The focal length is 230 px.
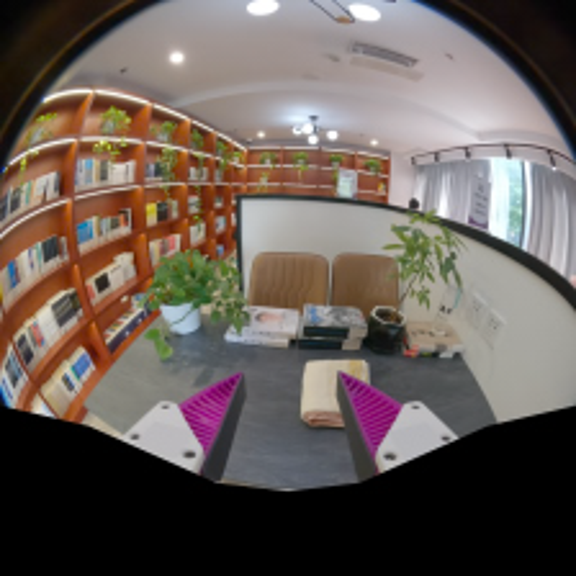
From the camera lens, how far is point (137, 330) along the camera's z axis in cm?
177.3

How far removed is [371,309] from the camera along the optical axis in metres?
1.262

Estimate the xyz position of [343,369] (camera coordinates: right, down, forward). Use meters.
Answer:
(0.145, 0.216, 0.557)

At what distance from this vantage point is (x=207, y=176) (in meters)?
2.953

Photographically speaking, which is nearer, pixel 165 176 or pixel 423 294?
pixel 423 294

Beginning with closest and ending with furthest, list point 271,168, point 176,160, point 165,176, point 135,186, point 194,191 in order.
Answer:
1. point 135,186
2. point 165,176
3. point 176,160
4. point 194,191
5. point 271,168

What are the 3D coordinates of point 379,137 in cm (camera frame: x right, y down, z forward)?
(152.5, -251.8, 292.5)

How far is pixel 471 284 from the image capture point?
60.6 cm

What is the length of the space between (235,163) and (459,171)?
4.015m

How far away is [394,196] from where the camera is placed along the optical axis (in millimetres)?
4197

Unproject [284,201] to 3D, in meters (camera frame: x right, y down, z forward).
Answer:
(-0.032, -0.629, 1.578)

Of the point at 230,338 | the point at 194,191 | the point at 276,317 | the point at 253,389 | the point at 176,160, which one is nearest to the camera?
the point at 253,389

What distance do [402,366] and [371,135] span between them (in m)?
3.704

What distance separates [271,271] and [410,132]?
294.8 cm

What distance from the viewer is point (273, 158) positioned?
4308 millimetres

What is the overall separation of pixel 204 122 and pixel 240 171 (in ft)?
6.462

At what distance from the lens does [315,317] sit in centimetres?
72.0

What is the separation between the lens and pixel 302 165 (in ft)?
14.097

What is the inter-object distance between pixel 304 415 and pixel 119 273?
6.411 ft

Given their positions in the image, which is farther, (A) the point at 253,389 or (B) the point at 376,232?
(B) the point at 376,232

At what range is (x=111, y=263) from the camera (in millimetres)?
1575

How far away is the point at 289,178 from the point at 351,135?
1.753 meters

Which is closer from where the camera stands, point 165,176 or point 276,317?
point 276,317
